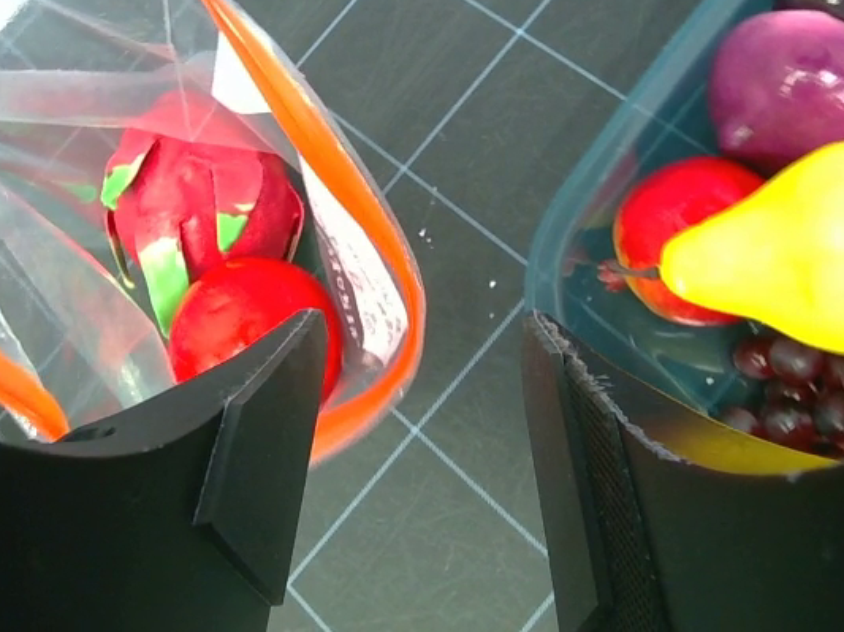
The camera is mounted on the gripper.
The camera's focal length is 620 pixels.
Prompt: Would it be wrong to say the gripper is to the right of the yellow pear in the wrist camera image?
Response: Yes

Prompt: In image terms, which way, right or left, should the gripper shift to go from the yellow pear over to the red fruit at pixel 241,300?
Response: Left

